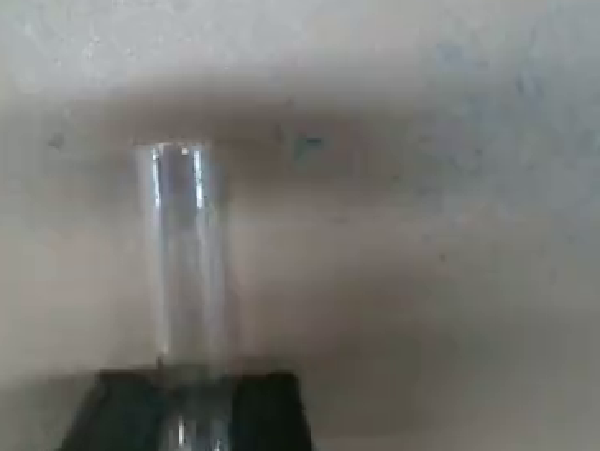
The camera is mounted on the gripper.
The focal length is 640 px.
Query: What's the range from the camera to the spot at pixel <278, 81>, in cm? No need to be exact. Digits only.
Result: 15
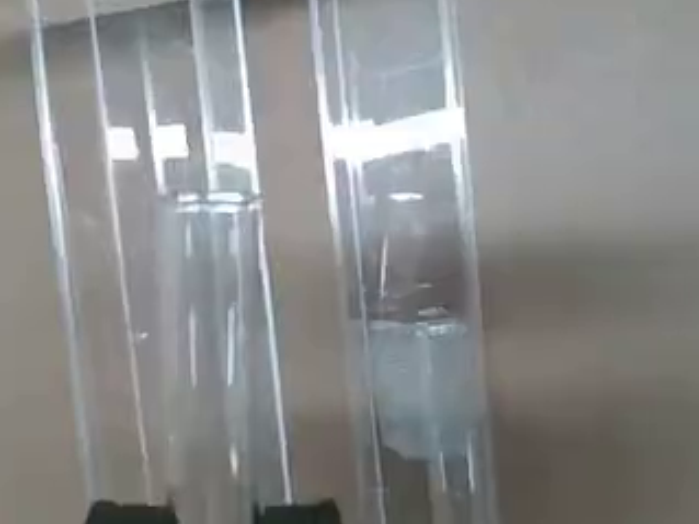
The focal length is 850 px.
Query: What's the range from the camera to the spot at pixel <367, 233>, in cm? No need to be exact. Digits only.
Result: 30
